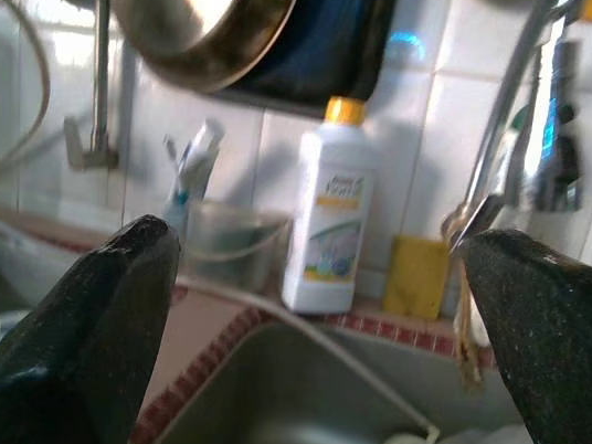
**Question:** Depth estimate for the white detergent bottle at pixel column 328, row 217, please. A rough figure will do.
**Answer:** Approx. 45 cm.

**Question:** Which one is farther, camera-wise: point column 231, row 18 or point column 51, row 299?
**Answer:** Point column 231, row 18.

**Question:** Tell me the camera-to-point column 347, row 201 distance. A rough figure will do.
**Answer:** Approx. 45 cm.

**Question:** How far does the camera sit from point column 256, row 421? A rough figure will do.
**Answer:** Approx. 48 cm.

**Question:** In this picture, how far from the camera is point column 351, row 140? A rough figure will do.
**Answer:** Approx. 43 cm.

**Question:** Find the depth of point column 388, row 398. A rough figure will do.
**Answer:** Approx. 46 cm.

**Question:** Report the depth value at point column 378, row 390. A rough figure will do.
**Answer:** Approx. 46 cm.

